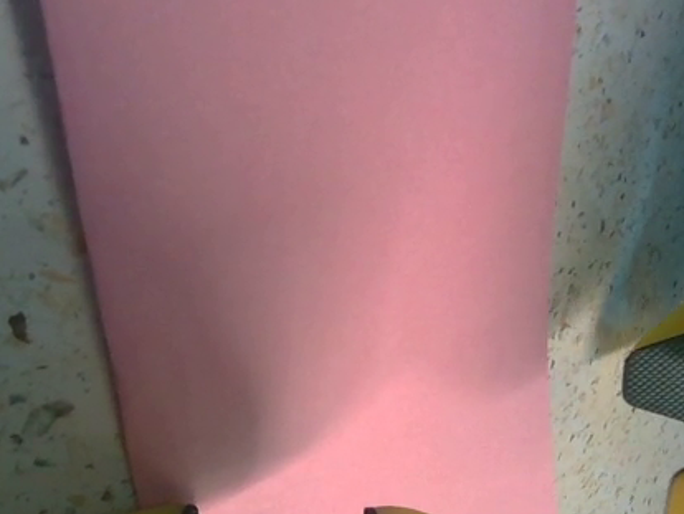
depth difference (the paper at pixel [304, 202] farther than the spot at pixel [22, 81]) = 29 millimeters.
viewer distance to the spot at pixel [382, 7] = 89 millimeters.
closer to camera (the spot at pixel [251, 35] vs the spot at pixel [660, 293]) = The spot at pixel [251, 35].
